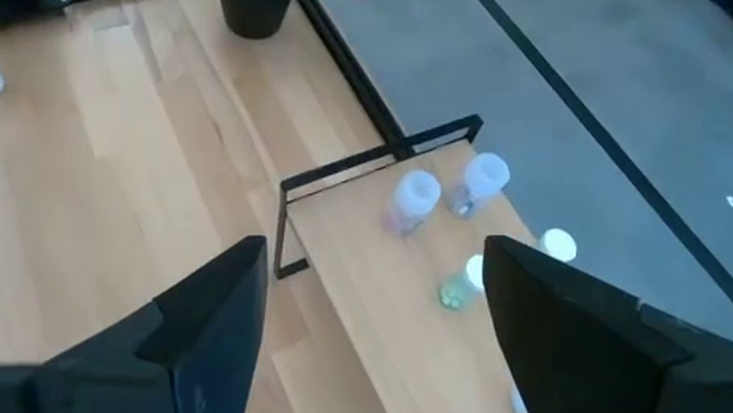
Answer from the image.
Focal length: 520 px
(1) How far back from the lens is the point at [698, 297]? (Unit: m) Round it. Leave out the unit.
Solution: 1.72
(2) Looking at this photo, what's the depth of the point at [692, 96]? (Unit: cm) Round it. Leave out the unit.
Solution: 215
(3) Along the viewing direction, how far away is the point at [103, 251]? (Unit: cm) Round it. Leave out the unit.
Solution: 52
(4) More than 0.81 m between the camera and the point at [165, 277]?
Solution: No.
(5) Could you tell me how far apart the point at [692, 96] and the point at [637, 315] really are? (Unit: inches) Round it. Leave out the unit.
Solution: 97
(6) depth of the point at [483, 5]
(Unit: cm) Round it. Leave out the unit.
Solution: 212
